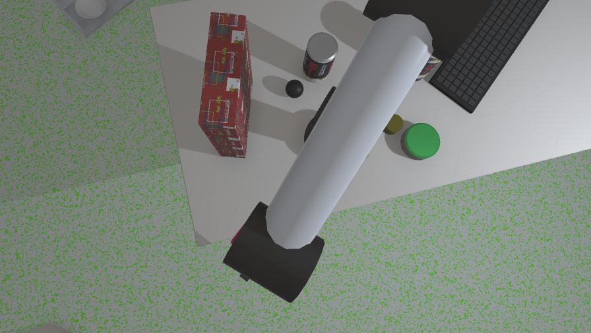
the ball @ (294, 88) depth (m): 0.80
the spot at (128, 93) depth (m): 1.71
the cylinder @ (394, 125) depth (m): 0.82
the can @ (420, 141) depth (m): 0.81
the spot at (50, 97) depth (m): 1.68
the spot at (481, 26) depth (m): 0.89
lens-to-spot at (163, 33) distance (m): 0.84
